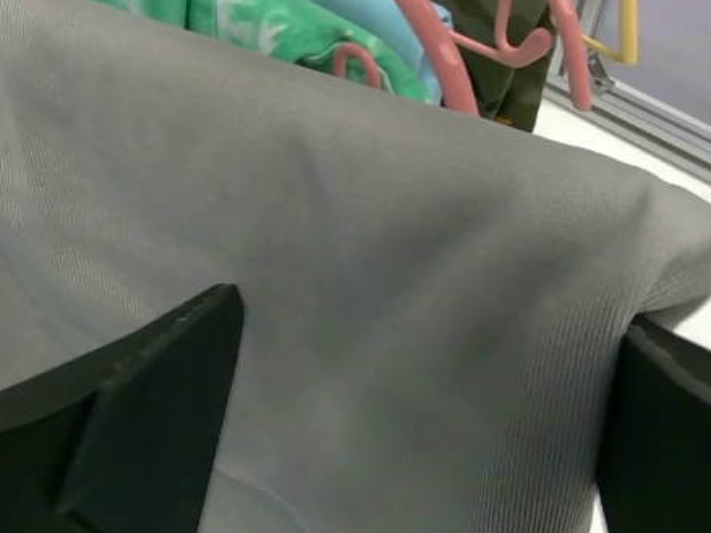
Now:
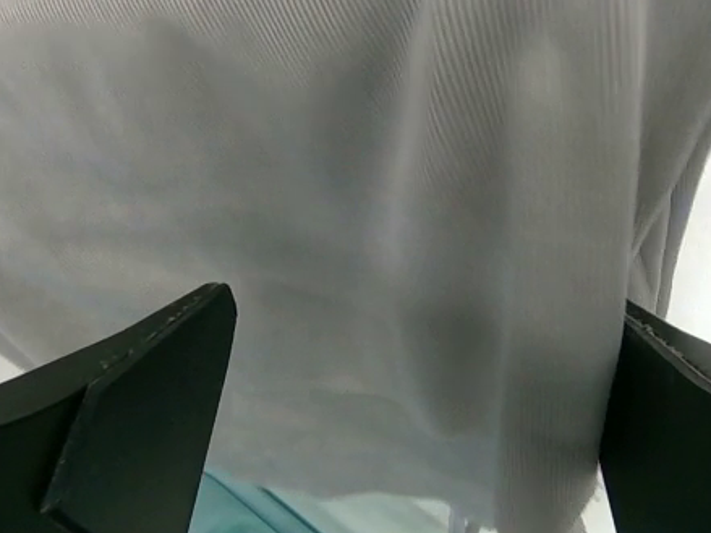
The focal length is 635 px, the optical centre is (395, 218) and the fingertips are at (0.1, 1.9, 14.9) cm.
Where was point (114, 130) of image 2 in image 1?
[188, 182]
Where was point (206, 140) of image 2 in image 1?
[261, 227]
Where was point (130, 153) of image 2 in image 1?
[189, 203]
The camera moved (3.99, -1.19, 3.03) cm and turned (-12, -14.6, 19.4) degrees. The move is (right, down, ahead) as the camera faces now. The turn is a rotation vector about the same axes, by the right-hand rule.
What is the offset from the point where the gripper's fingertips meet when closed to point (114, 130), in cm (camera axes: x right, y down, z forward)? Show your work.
In image 1: (188, 182)
Lens distortion: small
With the camera's turn undone = (188, 182) rotated by (12, 14.6, -19.4) degrees = (329, 95)
Parallax in x = 329 − 114 = 215 px
Pixels from centre = 329 − 395 = -66 px
Depth = (focal length × move right − pixels from centre × move ahead) ÷ parallax = (635 × 3.99 − (-66) × 3.03) ÷ 215 = (2533.65 − (-199.98)) ÷ 215 = 2733.63 ÷ 215 = 12.7 cm
Right of the camera = (x − centre x) × depth ÷ focal length = (114 − 395) × 12.7 ÷ 635 = -5.6 cm
Down from the camera = (y − centre y) × depth ÷ focal length = (130 − 218) × 12.7 ÷ 635 = -1.8 cm
Offset = (right, down, depth) − fingertips = (-5.6, -1.8, 12.7) − (0.1, 1.9, 14.9) = (-5.7, -3.7, -2.2) cm
Would the fingertips close on that exact spot? no
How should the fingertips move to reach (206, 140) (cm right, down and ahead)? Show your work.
In image 1: (261, 227)
Lens distortion: small
With the camera's turn undone = (261, 227) rotated by (12, 14.6, -19.4) degrees = (410, 112)
Parallax in x = 410 − 206 = 204 px
Pixels from centre = 410 − 395 = 15 px
Depth = (focal length × move right − pixels from centre × move ahead) ÷ parallax = (635 × 3.99 − 15 × 3.03) ÷ 204 = (2533.65 − 45.45) ÷ 204 = 2488.2 ÷ 204 = 12.2 cm
Right of the camera = (x − centre x) × depth ÷ focal length = (206 − 395) × 12.2 ÷ 635 = -3.6 cm
Down from the camera = (y − centre y) × depth ÷ focal length = (140 − 218) × 12.2 ÷ 635 = -1.5 cm
Offset = (right, down, depth) − fingertips = (-3.6, -1.5, 12.2) − (0.1, 1.9, 14.9) = (-3.7, -3.4, -2.7) cm
Would the fingertips close on that exact spot? no
